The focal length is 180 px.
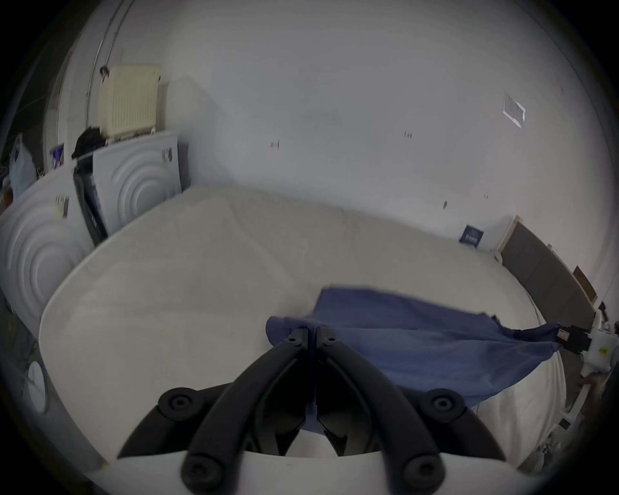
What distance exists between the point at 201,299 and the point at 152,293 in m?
0.136

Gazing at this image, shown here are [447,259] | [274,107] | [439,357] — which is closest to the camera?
[439,357]

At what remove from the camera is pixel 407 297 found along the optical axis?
43.4 centimetres

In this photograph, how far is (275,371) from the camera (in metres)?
0.064

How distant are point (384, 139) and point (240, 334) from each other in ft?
3.119

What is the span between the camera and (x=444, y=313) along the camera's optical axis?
394 mm

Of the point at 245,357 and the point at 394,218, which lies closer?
the point at 245,357

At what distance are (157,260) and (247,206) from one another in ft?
1.419

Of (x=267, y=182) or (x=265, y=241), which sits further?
(x=267, y=182)

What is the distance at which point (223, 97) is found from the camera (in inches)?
28.62

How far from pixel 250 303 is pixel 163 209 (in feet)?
2.060

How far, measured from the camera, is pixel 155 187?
733 mm

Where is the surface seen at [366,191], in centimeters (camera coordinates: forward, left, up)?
(90.6, -29.8, 29.5)

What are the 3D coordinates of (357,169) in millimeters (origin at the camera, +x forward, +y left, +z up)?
(854, -241, 395)

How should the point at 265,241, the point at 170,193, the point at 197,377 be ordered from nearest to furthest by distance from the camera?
the point at 197,377 < the point at 265,241 < the point at 170,193

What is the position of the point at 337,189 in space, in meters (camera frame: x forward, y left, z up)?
(0.930, -0.147, 0.310)

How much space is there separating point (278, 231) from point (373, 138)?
645 millimetres

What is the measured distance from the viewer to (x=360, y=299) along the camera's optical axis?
1.328 ft

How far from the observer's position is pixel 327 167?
0.878 m

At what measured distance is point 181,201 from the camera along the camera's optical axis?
2.274 feet

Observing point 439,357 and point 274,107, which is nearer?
point 439,357

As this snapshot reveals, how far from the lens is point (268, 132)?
0.825 meters
